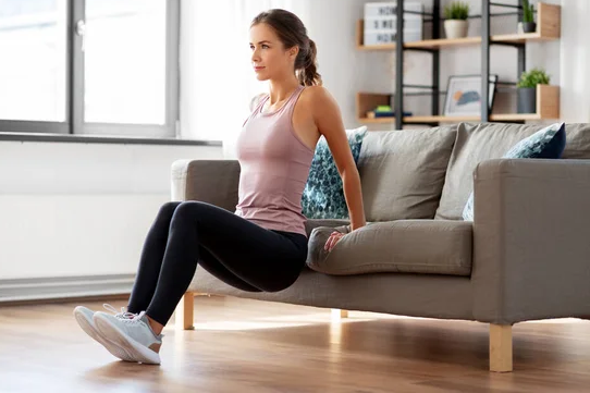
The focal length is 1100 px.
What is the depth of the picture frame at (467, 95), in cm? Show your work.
Edge pixels: (446, 95), (494, 95)
True span ~ 25.6 cm
Span in the image = 494 - 446 = 48 px
Depth = focal length * true span / span in the image = 1100 * 25.6 / 48 = 586.7 cm
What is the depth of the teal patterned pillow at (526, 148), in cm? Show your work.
Edge pixels: (463, 207), (566, 133)
True span ~ 38.2 cm
Span in the image = sqrt((566 - 463)**2 + (207 - 133)**2) = 127 px
Depth = focal length * true span / span in the image = 1100 * 38.2 / 127 = 330.9 cm
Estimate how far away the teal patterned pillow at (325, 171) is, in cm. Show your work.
Edge pixels: (347, 129), (327, 219)
True span ~ 33.6 cm
Span in the image = sqrt((347 - 327)**2 + (219 - 129)**2) = 92 px
Depth = focal length * true span / span in the image = 1100 * 33.6 / 92 = 401.7 cm
